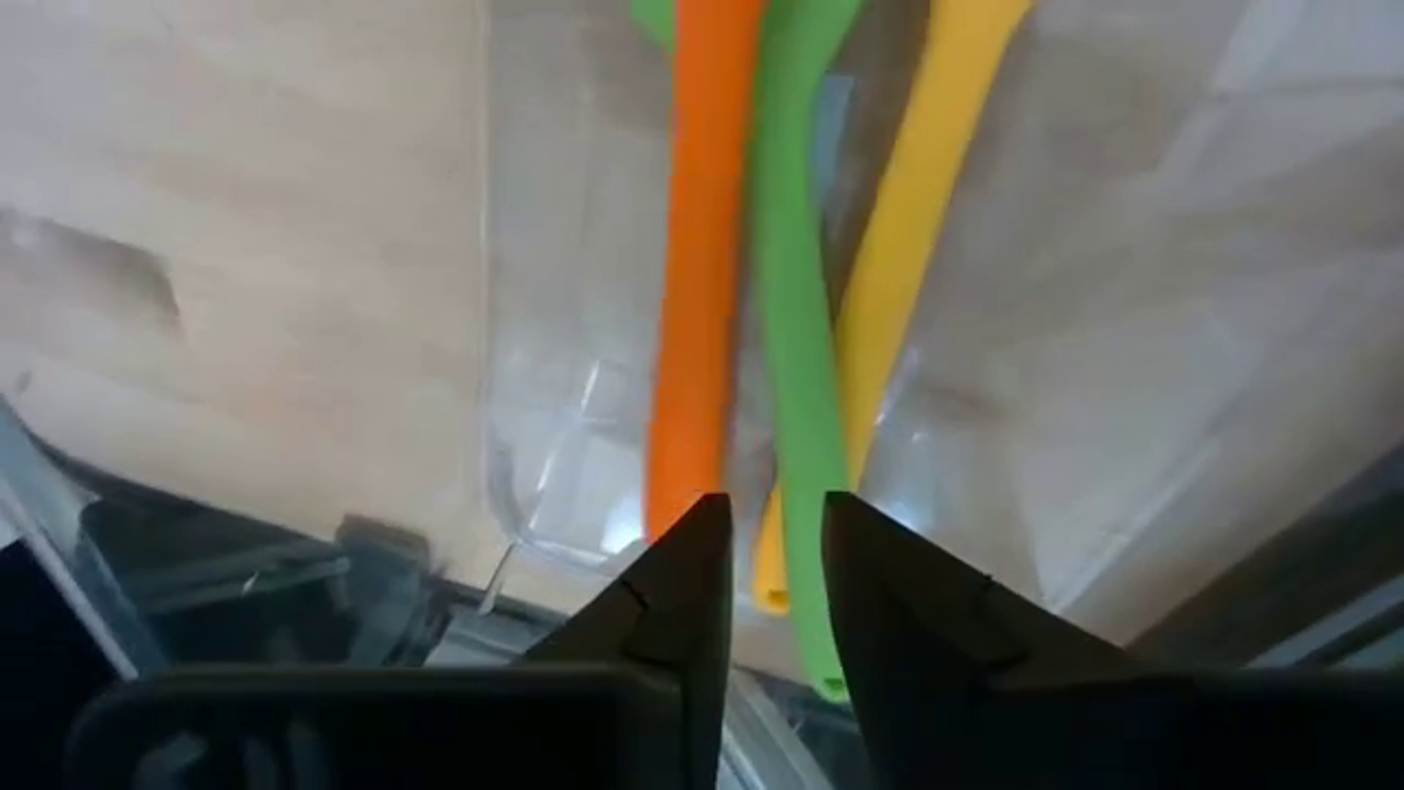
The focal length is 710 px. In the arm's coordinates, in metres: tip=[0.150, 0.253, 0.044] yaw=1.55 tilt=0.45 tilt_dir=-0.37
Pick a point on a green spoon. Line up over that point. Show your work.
Green spoon: at (801, 407)
Spot straight below the gripper: (790, 392)
Error right in the image ~ 0.002 m
Error up in the image ~ -0.003 m
Image right, in the arm's axes = (cos(yaw), sin(yaw)) = (cos(1.55), sin(1.55)) = (0.021, 1.000)
Image up, in the arm's axes = (-sin(yaw), cos(yaw)) = (-1.000, 0.021)
Move = error right * image right + error up * image up = 0.002 * (0.021, 1.000) + (-0.003) * (-1.000, 0.021) = (0.003, 0.002) m
Goal = tip + move = (0.150, 0.253) + (0.003, 0.002) = (0.153, 0.255) m
Length of the move = sqrt(0.003**2 + 0.002**2) = 0.004 m
Already lined up (within 0.02 m)? 0.004 < 0.02, so yes
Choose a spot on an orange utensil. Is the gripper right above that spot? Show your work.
Orange utensil: at (674, 439)
Spot straight below the gripper: (790, 392)
Error right in the image ~ -0.022 m
Error up in the image ~ -0.012 m
Image right, in the arm's axes = (cos(yaw), sin(yaw)) = (cos(1.55), sin(1.55)) = (0.021, 1.000)
Image up, in the arm's axes = (-sin(yaw), cos(yaw)) = (-1.000, 0.021)
Move = error right * image right + error up * image up = -0.022 * (0.021, 1.000) + (-0.012) * (-1.000, 0.021) = (0.012, -0.022) m
Goal = tip + move = (0.150, 0.253) + (0.012, -0.022) = (0.162, 0.231) m
Length of the move = sqrt(0.012**2 + (-0.022)**2) = 0.025 m
Lined up (within 0.02 m)? 0.025 >= 0.02, so no
